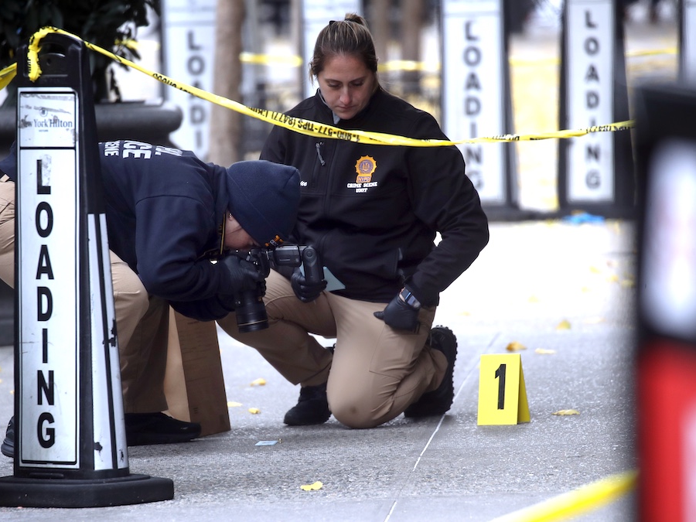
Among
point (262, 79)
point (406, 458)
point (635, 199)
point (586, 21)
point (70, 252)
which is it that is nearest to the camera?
point (635, 199)

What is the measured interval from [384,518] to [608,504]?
0.60 metres

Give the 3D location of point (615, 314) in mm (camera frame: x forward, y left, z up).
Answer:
(12872, -1513, -302)

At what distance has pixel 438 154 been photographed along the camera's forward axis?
837 centimetres

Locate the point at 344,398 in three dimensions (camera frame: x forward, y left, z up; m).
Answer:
(8.45, 0.01, -0.51)

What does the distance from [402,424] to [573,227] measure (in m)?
11.8

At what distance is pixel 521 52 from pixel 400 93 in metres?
26.1

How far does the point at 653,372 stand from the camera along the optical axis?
2.67m

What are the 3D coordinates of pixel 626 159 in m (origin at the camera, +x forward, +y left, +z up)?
(3.27, -0.40, 0.15)

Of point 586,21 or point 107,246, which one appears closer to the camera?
point 107,246

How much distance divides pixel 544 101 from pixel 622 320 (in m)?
37.2

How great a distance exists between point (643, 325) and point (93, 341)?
11.9 ft

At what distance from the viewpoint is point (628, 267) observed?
332cm

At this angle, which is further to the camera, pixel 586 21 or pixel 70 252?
pixel 586 21

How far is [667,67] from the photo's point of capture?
26.7m

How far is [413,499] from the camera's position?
20.9 feet

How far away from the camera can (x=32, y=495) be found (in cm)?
631

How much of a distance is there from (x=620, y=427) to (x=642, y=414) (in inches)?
210

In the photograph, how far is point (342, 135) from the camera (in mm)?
7845

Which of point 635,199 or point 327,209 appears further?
point 327,209

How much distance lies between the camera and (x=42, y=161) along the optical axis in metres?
6.19

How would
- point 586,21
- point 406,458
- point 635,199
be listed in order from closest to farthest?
point 635,199 → point 406,458 → point 586,21

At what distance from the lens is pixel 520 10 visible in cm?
6009
